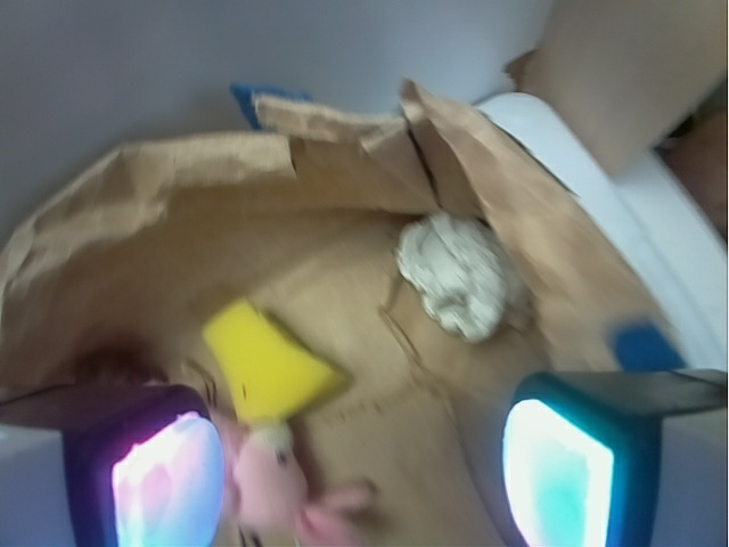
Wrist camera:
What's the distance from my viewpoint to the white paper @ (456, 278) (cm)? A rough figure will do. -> Approx. 14 centimetres
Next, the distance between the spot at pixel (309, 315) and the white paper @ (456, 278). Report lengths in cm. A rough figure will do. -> Approx. 8 centimetres
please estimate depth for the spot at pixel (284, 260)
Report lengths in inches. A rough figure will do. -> Approx. 8 inches
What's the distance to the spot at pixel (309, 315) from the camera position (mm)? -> Approx. 188 millimetres
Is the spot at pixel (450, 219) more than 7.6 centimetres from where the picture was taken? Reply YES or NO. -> YES
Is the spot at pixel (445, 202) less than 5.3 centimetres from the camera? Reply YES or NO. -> NO
